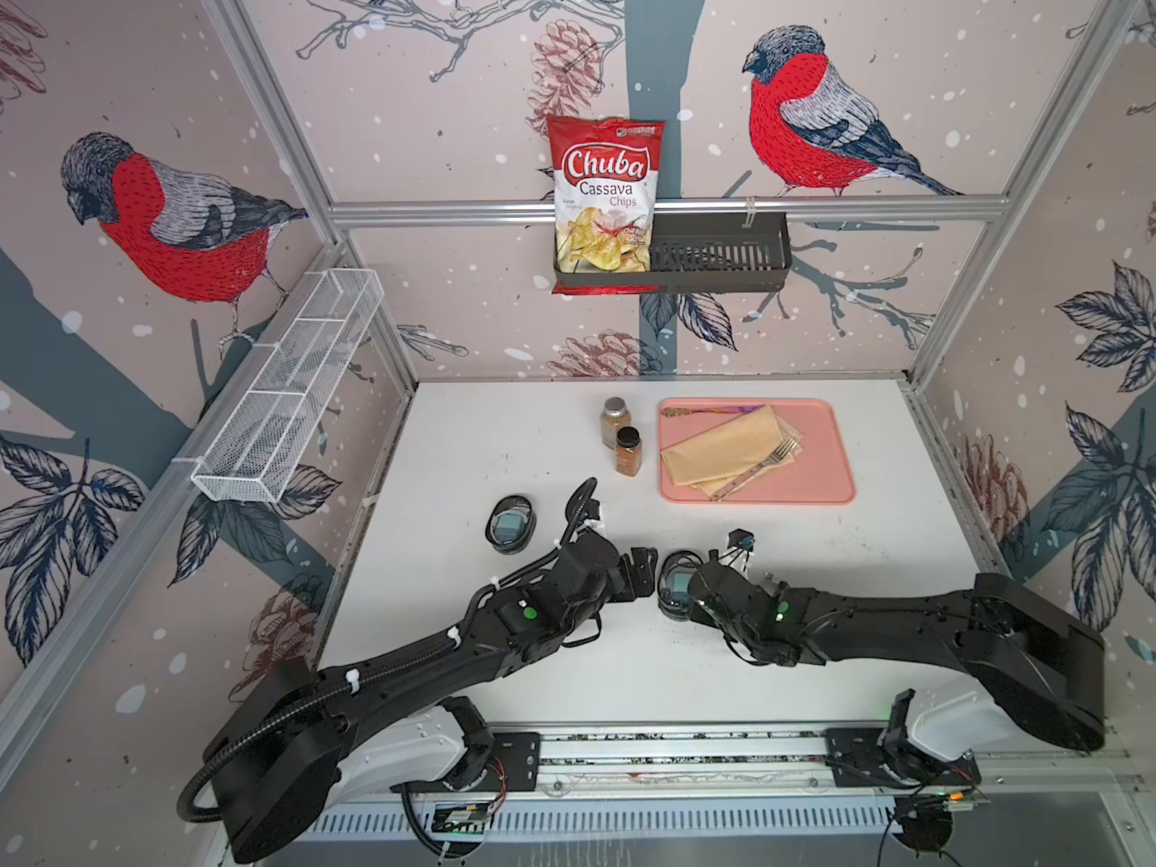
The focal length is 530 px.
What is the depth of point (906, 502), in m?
1.02
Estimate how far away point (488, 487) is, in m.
1.06
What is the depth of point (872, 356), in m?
1.22
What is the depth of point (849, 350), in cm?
121.7
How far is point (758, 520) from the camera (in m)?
0.98
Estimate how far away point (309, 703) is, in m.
0.42
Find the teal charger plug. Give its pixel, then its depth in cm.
(508, 527), 95.7 cm
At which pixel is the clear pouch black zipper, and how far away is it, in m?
(510, 524), 0.969 m
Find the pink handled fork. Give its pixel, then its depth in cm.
(784, 450), 107.6 cm
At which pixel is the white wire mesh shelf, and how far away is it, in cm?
(249, 455), 70.9 cm
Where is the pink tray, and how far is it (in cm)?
(713, 450), 109.2 cm
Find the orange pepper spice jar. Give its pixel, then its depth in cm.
(629, 450), 100.2 cm
